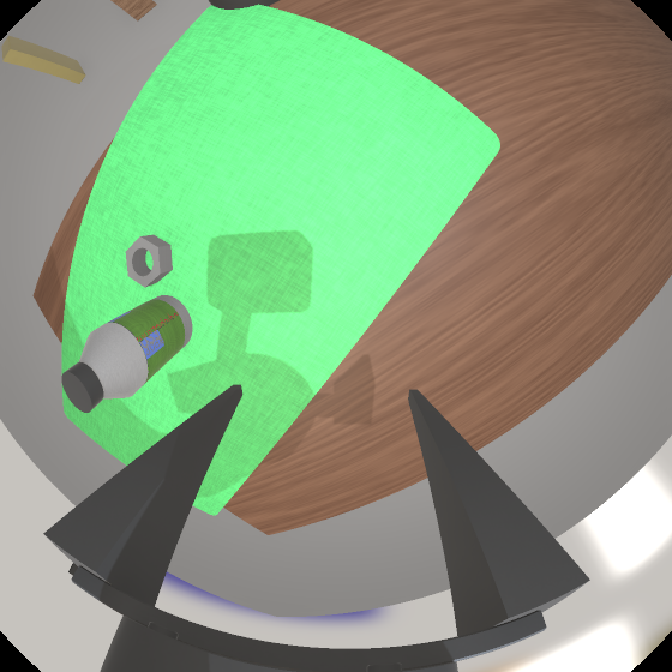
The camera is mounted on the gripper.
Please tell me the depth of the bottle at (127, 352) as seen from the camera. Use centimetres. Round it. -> Roughly 15 cm from the viewpoint.
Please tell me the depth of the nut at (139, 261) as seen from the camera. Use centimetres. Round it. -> Roughly 20 cm from the viewpoint.
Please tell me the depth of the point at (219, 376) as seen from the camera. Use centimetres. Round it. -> Roughly 25 cm from the viewpoint.
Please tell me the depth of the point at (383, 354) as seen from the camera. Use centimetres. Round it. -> Roughly 24 cm from the viewpoint.
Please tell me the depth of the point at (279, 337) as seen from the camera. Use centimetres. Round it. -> Roughly 24 cm from the viewpoint.
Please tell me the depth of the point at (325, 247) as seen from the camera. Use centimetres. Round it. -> Roughly 21 cm from the viewpoint.
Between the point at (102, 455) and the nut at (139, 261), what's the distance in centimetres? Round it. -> It comes to 234 cm.
